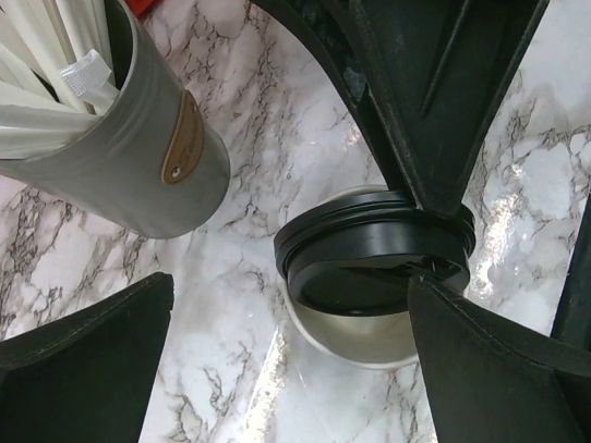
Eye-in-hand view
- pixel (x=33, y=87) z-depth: 8.9 in
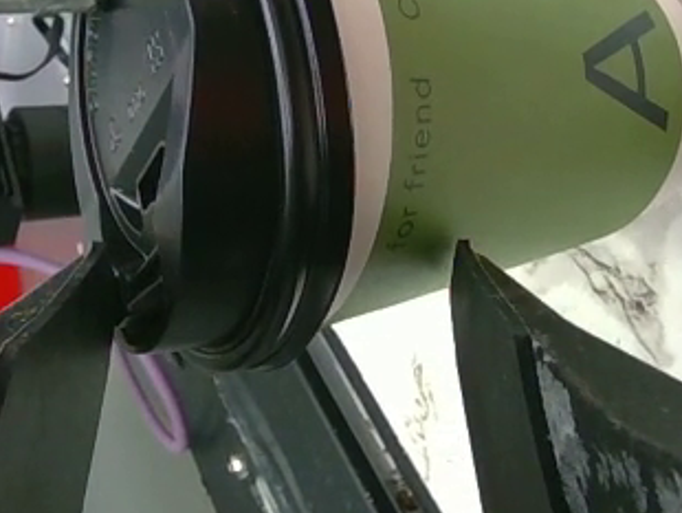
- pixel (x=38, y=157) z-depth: 17.2 in
